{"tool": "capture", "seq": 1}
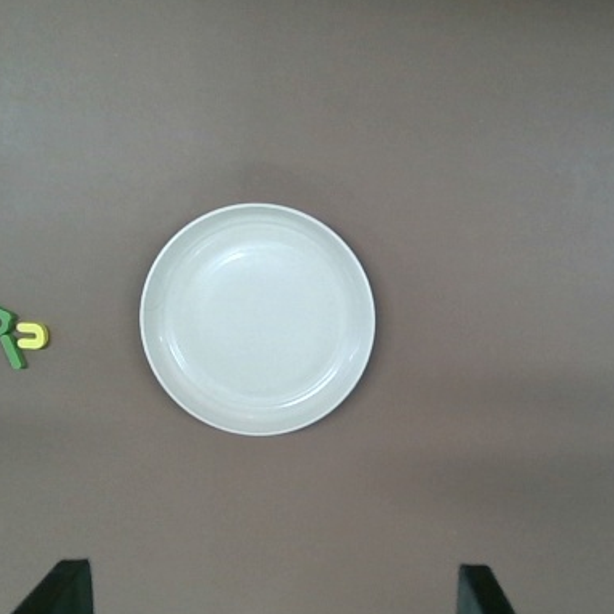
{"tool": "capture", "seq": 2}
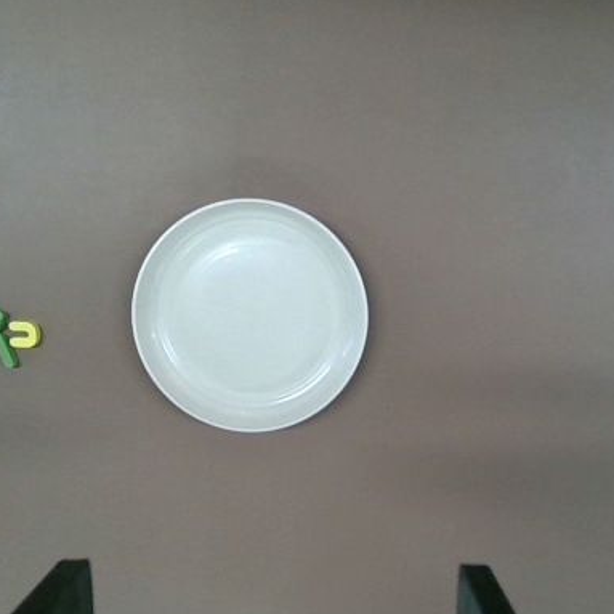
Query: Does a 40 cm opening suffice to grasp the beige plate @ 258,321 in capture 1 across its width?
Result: Yep
